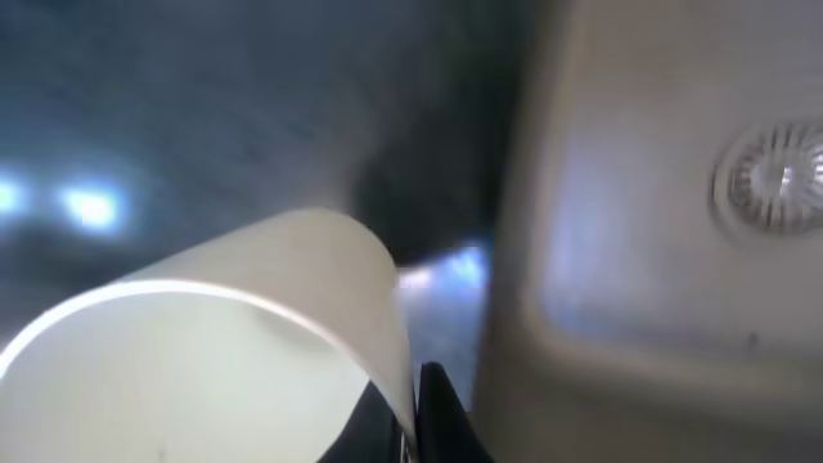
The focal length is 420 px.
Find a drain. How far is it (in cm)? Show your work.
Location: (778, 174)
Opposite edges: (774, 126), (774, 233)
Span in pixels = 233 - 126 = 107 px
Real span ≈ 3.9 cm
Depth = focal length × real span / span in pixels = 420 × 3.9 / 107 = 15.3 cm
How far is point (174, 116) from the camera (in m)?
0.19
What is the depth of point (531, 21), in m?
0.15
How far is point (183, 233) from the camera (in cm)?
20.3
